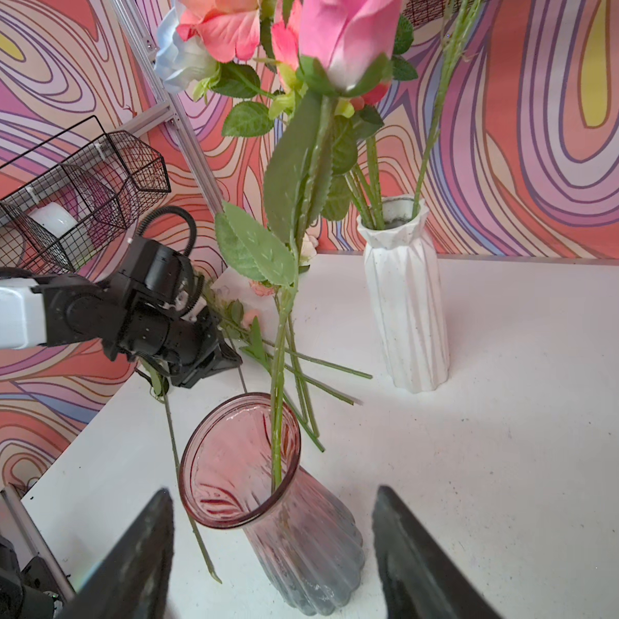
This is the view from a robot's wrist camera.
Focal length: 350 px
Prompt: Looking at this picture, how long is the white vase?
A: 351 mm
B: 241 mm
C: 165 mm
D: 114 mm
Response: B: 241 mm

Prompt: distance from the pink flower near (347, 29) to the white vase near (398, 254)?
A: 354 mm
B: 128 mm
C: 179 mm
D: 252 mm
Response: D: 252 mm

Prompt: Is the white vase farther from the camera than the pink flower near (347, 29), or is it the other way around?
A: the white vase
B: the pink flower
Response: A: the white vase

